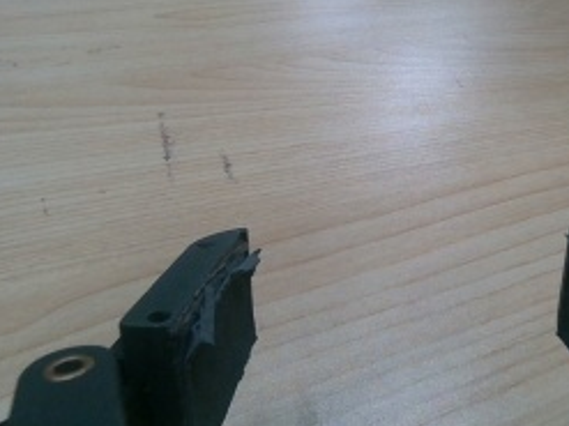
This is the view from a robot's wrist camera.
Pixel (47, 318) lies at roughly 6.1 in from the camera.
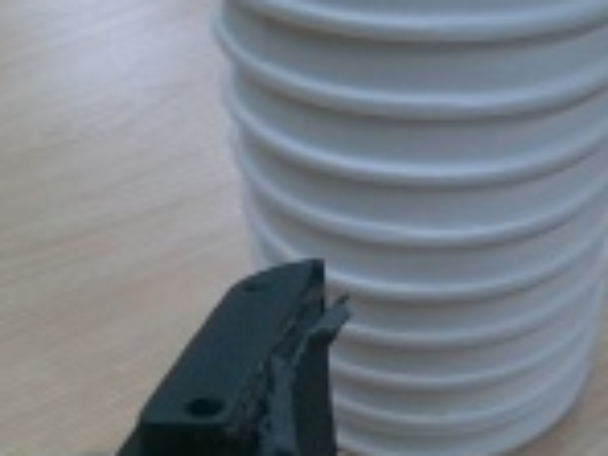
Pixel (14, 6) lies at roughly 17.5 in from the camera.
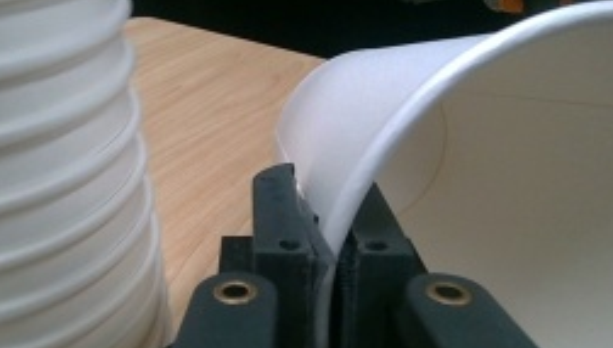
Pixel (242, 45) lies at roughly 22.6 in from the camera.
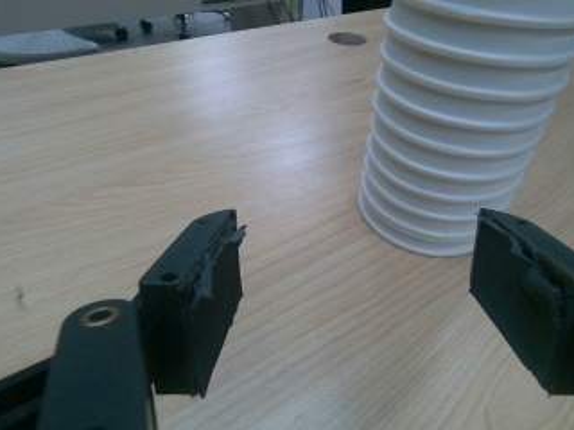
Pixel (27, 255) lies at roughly 8.6 in from the camera.
